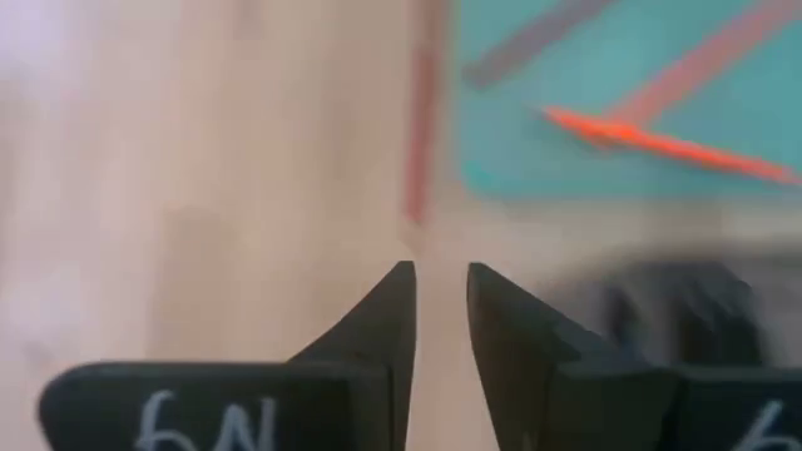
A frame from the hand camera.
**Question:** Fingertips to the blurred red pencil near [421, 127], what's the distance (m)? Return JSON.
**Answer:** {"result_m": 0.155}

